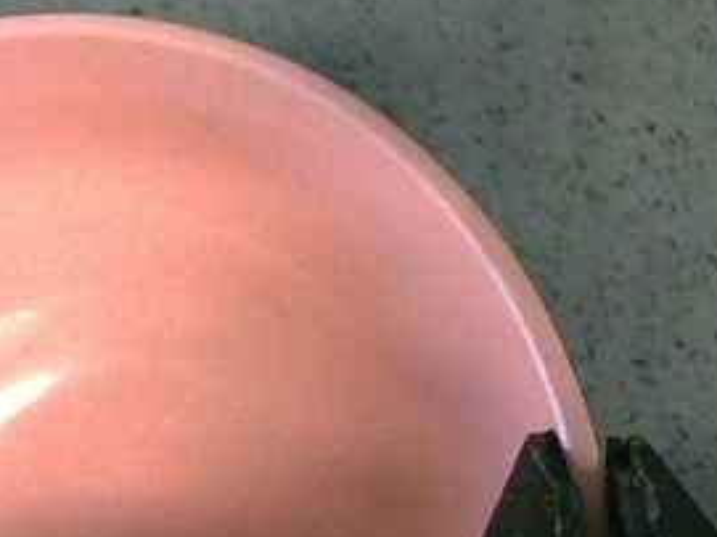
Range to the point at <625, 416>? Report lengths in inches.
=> The depth is 7 inches.
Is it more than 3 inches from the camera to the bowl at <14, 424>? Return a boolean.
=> true
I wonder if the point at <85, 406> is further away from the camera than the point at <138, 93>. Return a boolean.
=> true
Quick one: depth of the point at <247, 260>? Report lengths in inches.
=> It's roughly 6 inches from the lens.
